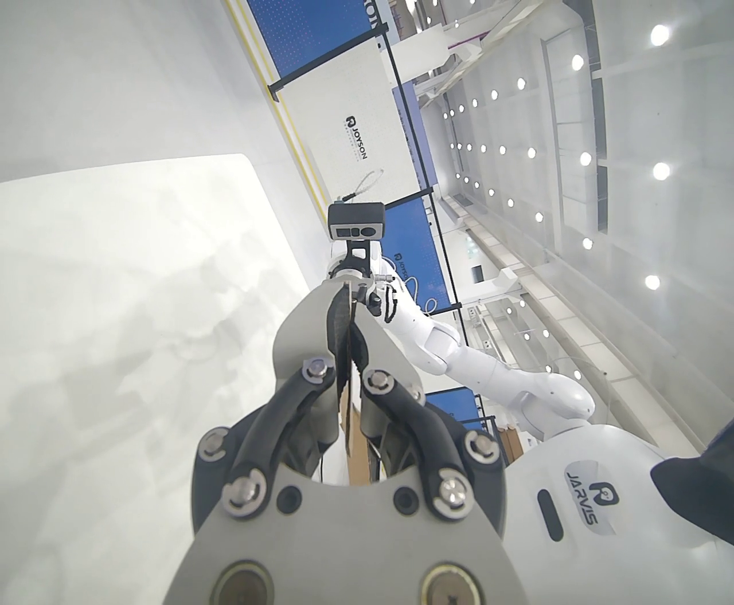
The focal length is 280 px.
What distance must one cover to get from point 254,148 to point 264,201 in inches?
65.39

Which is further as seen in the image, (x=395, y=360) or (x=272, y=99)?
(x=272, y=99)

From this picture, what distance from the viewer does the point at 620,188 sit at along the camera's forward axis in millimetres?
3467

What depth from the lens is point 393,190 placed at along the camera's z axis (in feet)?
9.030

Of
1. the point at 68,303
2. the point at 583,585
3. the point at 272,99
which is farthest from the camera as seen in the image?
the point at 272,99

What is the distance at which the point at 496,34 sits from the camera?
3982 millimetres

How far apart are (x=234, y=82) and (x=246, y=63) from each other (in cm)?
49.1

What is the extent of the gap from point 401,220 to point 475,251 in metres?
4.391

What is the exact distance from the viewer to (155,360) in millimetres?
304

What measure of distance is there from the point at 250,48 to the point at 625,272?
215.39 inches

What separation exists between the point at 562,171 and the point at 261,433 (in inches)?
237.06

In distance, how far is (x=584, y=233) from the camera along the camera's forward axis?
436.5 cm

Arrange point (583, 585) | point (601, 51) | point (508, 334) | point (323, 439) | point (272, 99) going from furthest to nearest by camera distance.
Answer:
point (508, 334), point (601, 51), point (272, 99), point (583, 585), point (323, 439)

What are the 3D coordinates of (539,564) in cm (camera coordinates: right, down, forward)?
(25.7, 35.1, 34.0)

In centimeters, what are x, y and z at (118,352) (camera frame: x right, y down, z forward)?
(-23.5, 4.6, 26.9)

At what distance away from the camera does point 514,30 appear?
4.022 metres

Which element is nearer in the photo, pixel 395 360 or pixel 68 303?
pixel 395 360

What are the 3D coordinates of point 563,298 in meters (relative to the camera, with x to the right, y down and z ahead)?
(4.151, -0.162, 5.202)

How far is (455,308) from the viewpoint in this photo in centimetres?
343.3

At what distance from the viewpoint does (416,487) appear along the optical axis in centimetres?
6.1

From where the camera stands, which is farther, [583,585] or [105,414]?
[583,585]

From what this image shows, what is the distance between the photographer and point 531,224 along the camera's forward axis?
5.628 metres

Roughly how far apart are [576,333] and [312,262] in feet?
16.501
